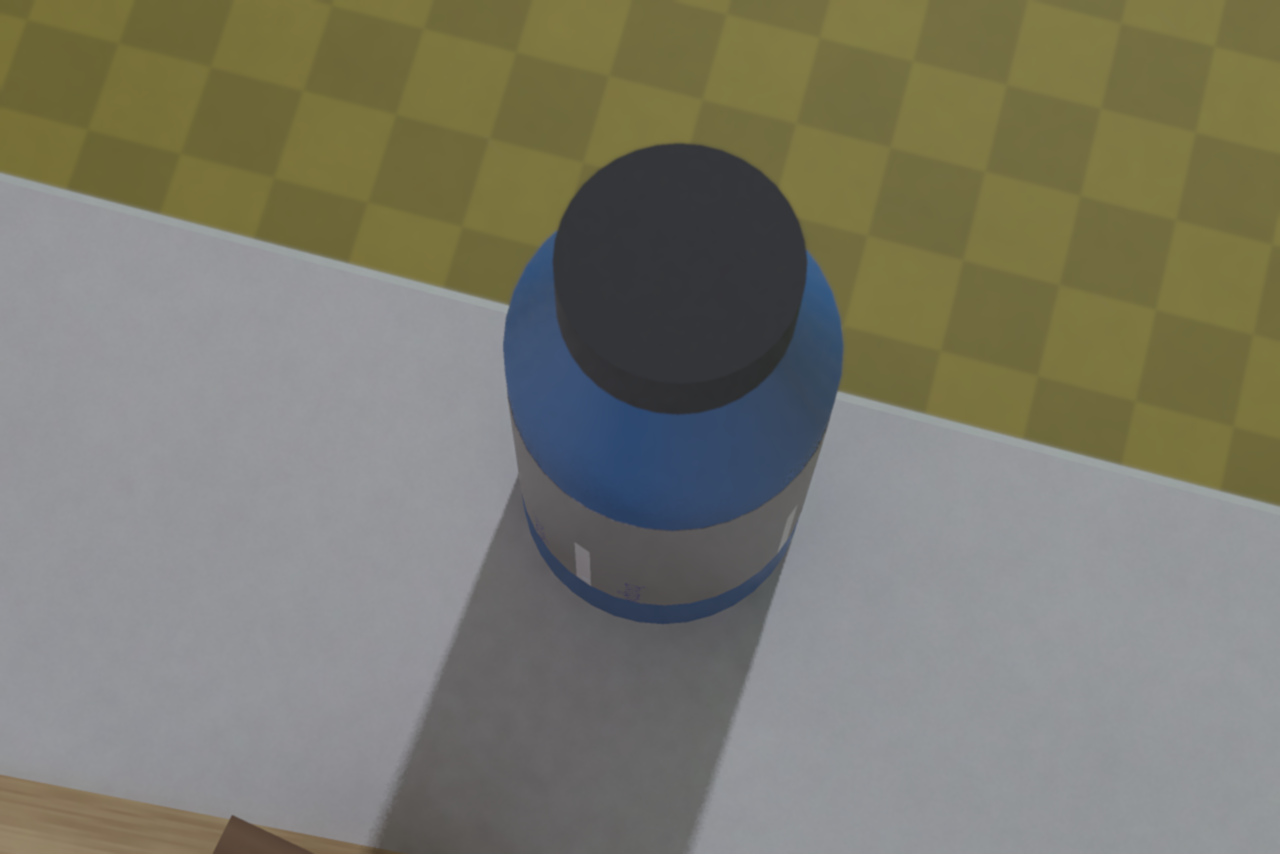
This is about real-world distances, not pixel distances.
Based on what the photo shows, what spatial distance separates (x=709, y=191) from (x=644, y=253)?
0.036 feet

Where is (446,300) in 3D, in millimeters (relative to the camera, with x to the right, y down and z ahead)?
(-31, -21, 397)

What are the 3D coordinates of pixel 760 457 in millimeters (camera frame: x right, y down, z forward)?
(15, 4, 309)

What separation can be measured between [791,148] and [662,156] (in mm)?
897

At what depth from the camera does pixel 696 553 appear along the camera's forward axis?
336 millimetres

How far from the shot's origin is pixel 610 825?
37.4 cm

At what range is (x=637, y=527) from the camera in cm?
32.2

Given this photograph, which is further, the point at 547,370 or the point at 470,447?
the point at 470,447

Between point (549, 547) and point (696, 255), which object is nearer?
point (696, 255)

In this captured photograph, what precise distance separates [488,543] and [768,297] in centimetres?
11.2

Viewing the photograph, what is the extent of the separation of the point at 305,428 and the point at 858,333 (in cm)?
78.0

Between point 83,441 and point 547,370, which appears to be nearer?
point 547,370

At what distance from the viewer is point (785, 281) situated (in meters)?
0.287

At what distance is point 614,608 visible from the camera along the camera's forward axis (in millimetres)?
378

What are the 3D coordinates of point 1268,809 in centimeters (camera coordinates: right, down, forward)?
(9.7, 5.9, 37.6)

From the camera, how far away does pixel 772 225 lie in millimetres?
289

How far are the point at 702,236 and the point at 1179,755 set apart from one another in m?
0.139

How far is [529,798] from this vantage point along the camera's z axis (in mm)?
375

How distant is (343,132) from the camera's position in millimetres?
1179

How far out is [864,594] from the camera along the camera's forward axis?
0.385 m

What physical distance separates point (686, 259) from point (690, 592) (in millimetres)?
86
